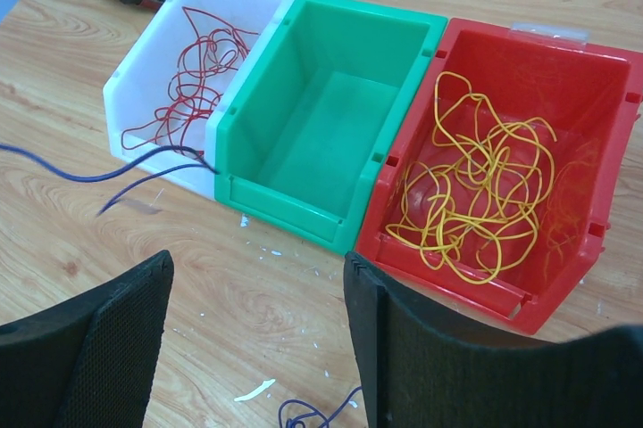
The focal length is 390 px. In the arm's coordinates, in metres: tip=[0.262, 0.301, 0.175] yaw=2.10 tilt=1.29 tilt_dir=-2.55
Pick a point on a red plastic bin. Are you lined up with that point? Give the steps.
Red plastic bin: at (576, 85)
Spot straight below the gripper: (314, 321)
Offset right in the image ≈ 0.193 m
Offset up in the image ≈ 0.142 m
Image right, in the arm's axes = (cos(yaw), sin(yaw)) = (cos(2.10), sin(2.10)) = (-0.505, 0.863)
Image up, in the arm's axes = (-sin(yaw), cos(yaw)) = (-0.863, -0.505)
Move = offset right × image right + offset up × image up = 0.193 × (-0.505, 0.863) + 0.142 × (-0.863, -0.505) = (-0.220, 0.095) m
Goal = tip + move = (0.262, 0.301) + (-0.220, 0.095) = (0.042, 0.396) m
Length of the move = √((-0.220)² + 0.095²) = 0.240 m
Lined up (within 0.02 m)? 0.240 ≥ 0.02, so no
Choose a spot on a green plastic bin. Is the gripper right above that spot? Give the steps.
Green plastic bin: at (310, 124)
Spot straight below the gripper: (314, 321)
Offset right in the image ≈ 0.005 m
Offset up in the image ≈ 0.175 m
Image right, in the arm's axes = (cos(yaw), sin(yaw)) = (cos(2.10), sin(2.10)) = (-0.505, 0.863)
Image up, in the arm's axes = (-sin(yaw), cos(yaw)) = (-0.863, -0.505)
Move = offset right × image right + offset up × image up = 0.005 × (-0.505, 0.863) + 0.175 × (-0.863, -0.505) = (-0.154, -0.084) m
Goal = tip + move = (0.262, 0.301) + (-0.154, -0.084) = (0.108, 0.217) m
Length of the move = √((-0.154)² + (-0.084)²) = 0.175 m
Lined up (within 0.02 m)? 0.175 ≥ 0.02, so no
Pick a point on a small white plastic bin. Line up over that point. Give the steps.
Small white plastic bin: at (139, 89)
Spot straight below the gripper: (314, 321)
Offset right in the image ≈ -0.140 m
Offset up in the image ≈ 0.197 m
Image right, in the arm's axes = (cos(yaw), sin(yaw)) = (cos(2.10), sin(2.10)) = (-0.505, 0.863)
Image up, in the arm's axes = (-sin(yaw), cos(yaw)) = (-0.863, -0.505)
Move = offset right × image right + offset up × image up = -0.140 × (-0.505, 0.863) + 0.197 × (-0.863, -0.505) = (-0.099, -0.220) m
Goal = tip + move = (0.262, 0.301) + (-0.099, -0.220) = (0.163, 0.081) m
Length of the move = √((-0.099)² + (-0.220)²) = 0.241 m
Already lined up (within 0.02 m)? 0.241 ≥ 0.02, so no
